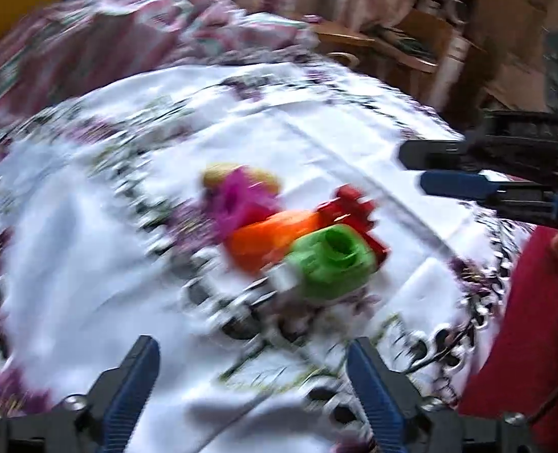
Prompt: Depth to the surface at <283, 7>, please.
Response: 45.6 inches.

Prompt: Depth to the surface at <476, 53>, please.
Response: 71.8 inches.

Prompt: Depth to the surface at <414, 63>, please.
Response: 57.4 inches.

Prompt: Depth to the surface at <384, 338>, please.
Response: 8.2 inches.

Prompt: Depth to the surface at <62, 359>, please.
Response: 5.8 inches.

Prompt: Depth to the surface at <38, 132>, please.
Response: 11.9 inches.

